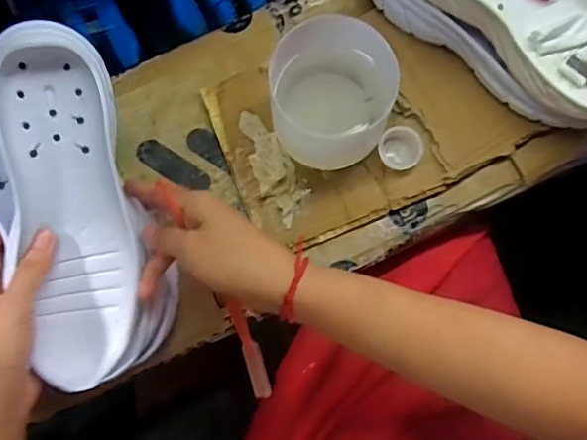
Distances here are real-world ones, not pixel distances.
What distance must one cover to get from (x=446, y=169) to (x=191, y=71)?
0.781ft

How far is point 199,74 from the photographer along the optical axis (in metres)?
0.49

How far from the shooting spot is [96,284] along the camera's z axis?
0.38 m

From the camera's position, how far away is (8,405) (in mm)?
333

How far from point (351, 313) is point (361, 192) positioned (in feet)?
0.50

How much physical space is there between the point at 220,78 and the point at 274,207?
12.9cm

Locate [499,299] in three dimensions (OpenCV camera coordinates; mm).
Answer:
(180, 70, 493)

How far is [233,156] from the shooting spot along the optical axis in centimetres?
47.2

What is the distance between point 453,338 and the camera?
1.072ft

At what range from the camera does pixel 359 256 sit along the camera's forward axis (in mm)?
460

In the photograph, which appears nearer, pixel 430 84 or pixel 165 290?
pixel 165 290

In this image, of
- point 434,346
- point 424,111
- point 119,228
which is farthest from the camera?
point 424,111

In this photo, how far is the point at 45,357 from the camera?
36.0 centimetres

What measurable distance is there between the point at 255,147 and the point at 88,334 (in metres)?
0.20

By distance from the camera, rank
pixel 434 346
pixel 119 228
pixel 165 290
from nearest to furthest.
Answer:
pixel 434 346
pixel 119 228
pixel 165 290

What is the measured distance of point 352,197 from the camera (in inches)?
18.24

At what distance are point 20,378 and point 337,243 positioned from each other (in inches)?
9.91

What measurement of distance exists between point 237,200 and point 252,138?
5.4 cm

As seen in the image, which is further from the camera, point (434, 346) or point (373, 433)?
point (373, 433)

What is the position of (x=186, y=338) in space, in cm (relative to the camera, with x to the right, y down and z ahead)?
(-8.8, 9.7, 45.3)

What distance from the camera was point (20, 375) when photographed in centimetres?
33.9

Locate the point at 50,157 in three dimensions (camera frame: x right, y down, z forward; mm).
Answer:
(-161, -42, 361)

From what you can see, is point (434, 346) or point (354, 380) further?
point (354, 380)
